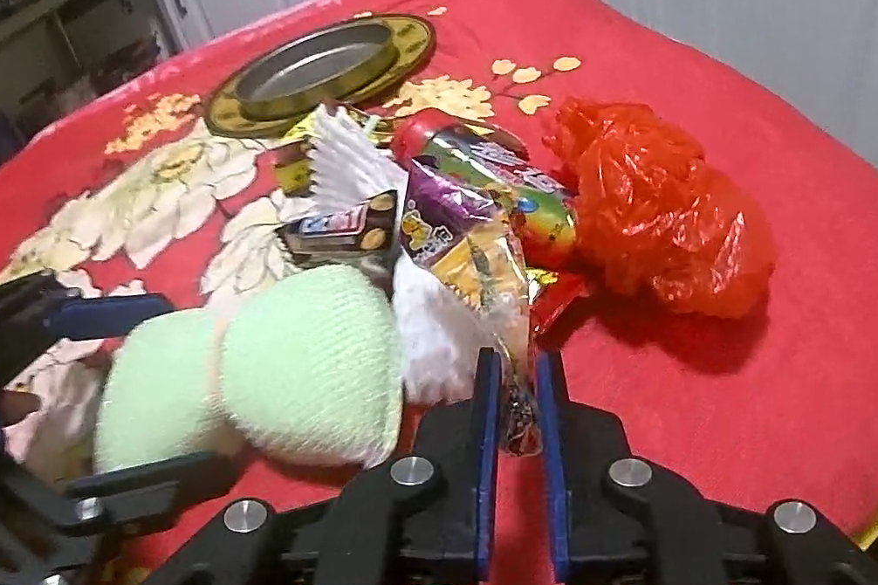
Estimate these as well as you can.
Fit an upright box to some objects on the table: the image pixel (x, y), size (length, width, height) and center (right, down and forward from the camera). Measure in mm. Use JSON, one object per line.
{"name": "red plastic bag", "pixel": [650, 210], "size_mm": [108, 52, 53], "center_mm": [66, -26, 175]}

